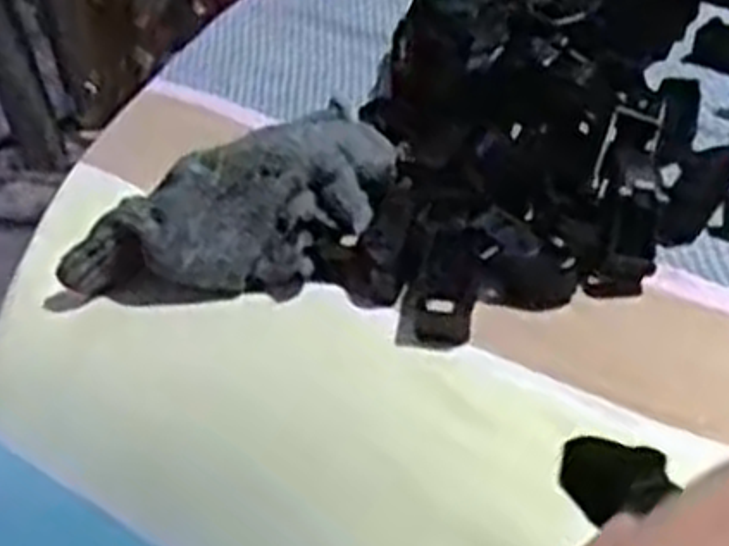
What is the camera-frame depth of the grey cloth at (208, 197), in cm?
49.1
